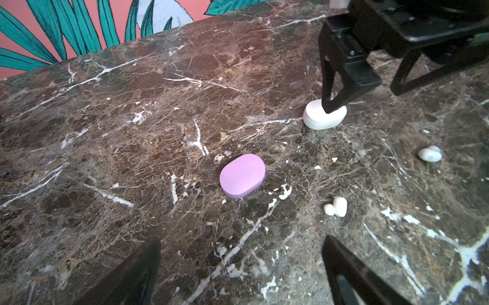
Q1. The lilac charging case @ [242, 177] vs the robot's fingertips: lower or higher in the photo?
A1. Higher

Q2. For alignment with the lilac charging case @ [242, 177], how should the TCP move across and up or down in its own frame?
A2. Right by 0.005 metres, down by 0.035 metres

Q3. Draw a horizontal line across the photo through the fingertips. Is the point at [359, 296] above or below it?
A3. Below

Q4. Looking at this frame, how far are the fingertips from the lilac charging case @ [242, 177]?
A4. Around 0.114 metres

